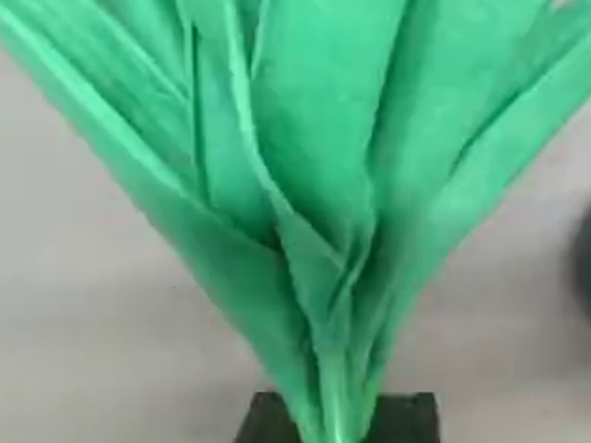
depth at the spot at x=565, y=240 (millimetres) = 376
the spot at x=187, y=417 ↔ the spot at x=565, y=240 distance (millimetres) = 223
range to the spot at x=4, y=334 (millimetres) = 410
